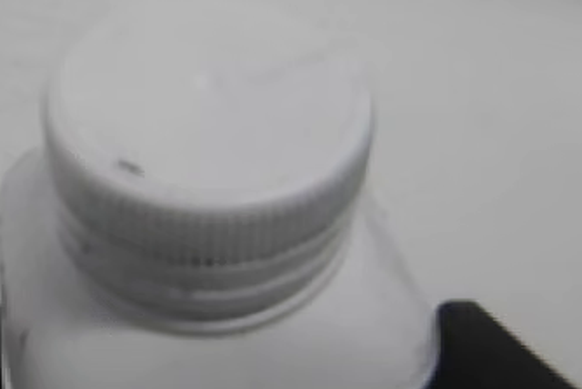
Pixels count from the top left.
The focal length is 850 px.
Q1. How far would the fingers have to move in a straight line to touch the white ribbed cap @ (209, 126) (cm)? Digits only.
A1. 4

